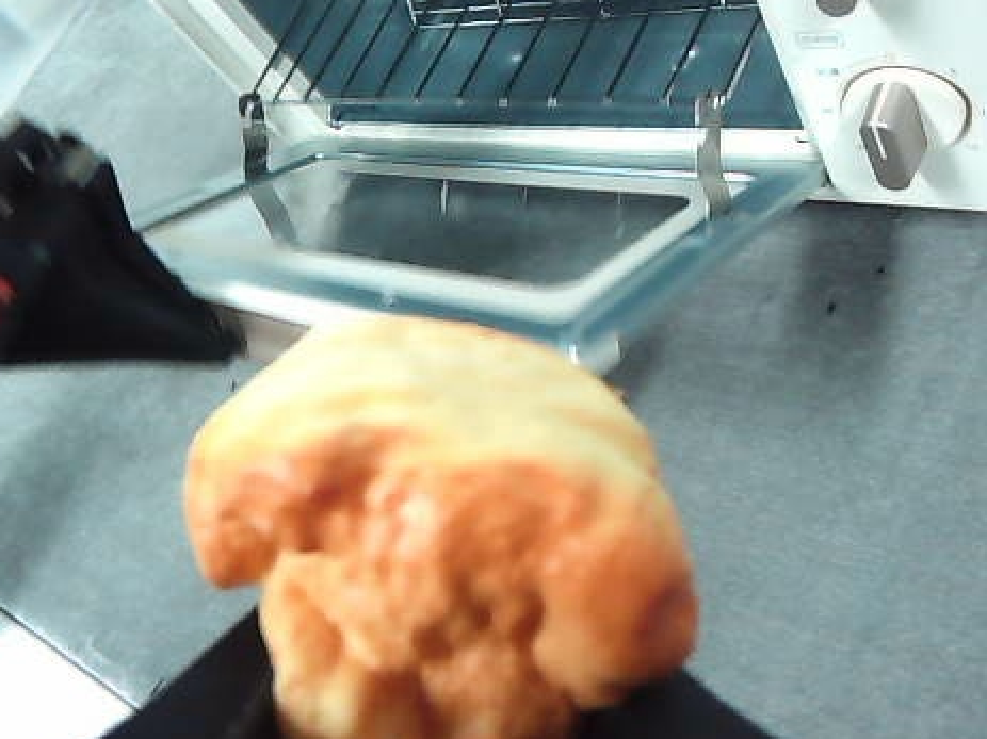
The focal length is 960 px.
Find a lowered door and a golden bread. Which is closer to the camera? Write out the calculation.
Lowered door: pixel (452, 252), depth ≈ 48.2 cm
Golden bread: pixel (440, 559), depth ≈ 7.8 cm
Depths: 7.8 < 48.2
Closer to the camera: golden bread
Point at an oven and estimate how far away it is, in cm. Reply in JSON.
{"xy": [943, 62], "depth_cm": 27.0}
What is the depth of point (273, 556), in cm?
8.5
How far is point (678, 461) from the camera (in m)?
0.362
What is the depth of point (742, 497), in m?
0.342
